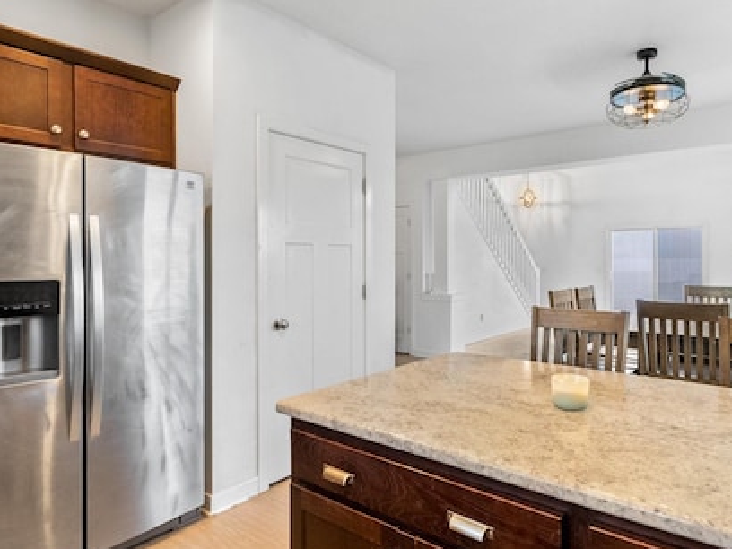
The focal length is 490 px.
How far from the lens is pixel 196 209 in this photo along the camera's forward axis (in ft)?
8.46

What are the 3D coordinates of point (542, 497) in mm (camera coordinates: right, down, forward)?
(334, 419, 892)

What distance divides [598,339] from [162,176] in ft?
6.97

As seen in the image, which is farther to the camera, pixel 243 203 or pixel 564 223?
pixel 564 223

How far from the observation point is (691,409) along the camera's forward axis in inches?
47.4

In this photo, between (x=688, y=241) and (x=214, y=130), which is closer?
(x=214, y=130)

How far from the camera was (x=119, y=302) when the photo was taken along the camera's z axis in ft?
7.72

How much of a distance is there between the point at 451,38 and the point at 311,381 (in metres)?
2.39

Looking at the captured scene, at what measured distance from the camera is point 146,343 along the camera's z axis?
243cm

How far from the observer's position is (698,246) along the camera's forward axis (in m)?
6.67

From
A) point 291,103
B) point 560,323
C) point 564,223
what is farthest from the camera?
point 564,223

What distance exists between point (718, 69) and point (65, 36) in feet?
13.9

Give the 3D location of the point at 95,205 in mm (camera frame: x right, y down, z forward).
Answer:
(-1107, -293, 2283)

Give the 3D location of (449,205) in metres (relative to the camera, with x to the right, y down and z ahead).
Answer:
(1.11, -0.89, 6.28)

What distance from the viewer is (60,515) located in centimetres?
222

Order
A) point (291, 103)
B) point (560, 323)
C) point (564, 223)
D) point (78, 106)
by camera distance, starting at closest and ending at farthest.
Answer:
point (560, 323) → point (78, 106) → point (291, 103) → point (564, 223)

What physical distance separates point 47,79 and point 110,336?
1.22 m

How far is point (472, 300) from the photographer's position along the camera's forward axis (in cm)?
673

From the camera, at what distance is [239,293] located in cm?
285

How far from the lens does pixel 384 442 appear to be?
1.15 m

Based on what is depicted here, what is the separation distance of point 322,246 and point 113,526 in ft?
5.72

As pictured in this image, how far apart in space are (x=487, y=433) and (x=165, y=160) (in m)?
2.44
